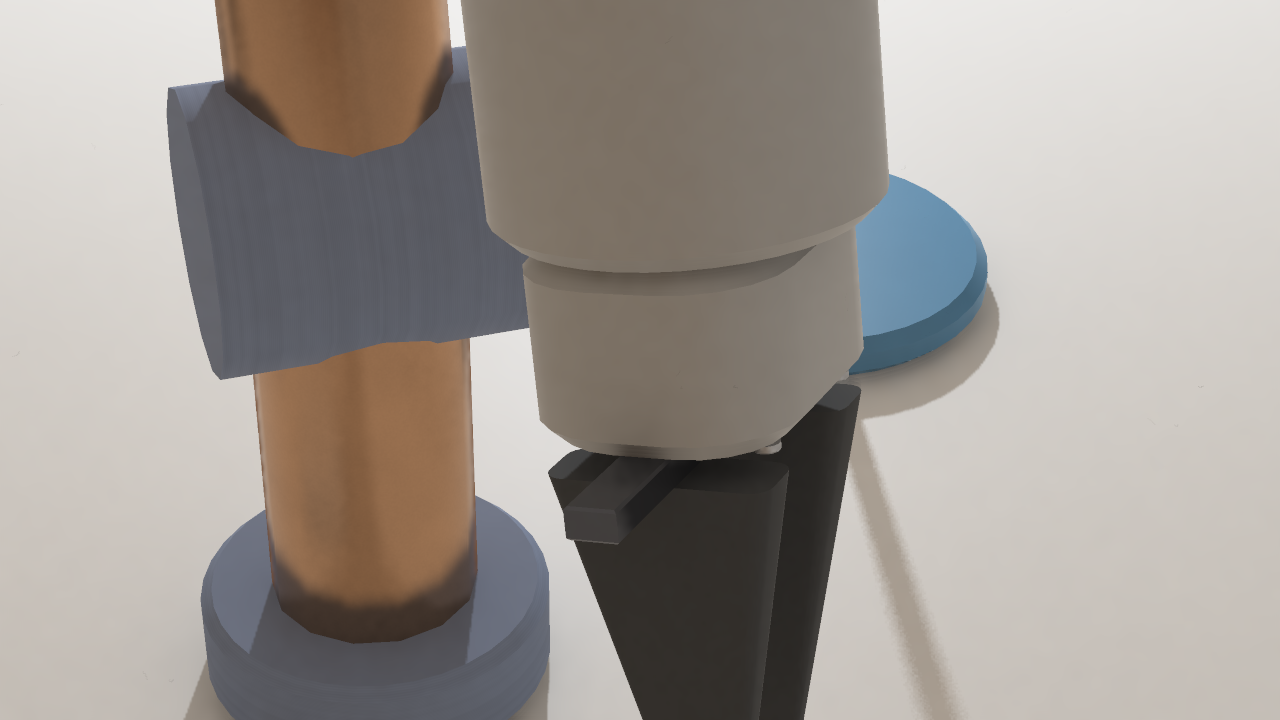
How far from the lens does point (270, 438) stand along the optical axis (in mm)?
839

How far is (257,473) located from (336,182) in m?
0.259

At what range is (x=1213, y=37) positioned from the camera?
4.248 feet

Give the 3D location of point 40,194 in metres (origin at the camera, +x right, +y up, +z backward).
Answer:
(-0.266, 0.073, -1.165)

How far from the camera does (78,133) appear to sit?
47.59 inches

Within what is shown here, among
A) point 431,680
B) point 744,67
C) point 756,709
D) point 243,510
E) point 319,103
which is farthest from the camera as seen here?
point 243,510

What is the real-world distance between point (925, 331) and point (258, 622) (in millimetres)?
317

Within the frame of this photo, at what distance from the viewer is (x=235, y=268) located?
0.761 m

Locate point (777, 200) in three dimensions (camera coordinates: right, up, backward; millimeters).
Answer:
(22, 25, -416)

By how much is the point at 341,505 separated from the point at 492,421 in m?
0.199

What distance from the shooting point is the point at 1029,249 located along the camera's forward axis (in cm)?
113.5

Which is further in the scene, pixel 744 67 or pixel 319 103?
pixel 319 103

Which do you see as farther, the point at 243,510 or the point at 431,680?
the point at 243,510

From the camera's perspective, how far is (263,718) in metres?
0.869

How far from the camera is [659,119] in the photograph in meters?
0.408

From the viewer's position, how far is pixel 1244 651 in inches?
36.32

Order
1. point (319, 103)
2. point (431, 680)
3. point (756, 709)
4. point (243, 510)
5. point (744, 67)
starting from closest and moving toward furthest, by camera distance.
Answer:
point (744, 67), point (756, 709), point (319, 103), point (431, 680), point (243, 510)

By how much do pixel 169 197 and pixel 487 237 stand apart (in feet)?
1.369

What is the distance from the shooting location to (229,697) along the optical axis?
88.0cm

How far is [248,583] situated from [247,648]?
33 mm

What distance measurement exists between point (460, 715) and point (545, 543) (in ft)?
0.380

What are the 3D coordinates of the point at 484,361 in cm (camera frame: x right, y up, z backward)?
(-6.3, -0.1, -106.3)

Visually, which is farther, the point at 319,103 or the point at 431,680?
the point at 431,680
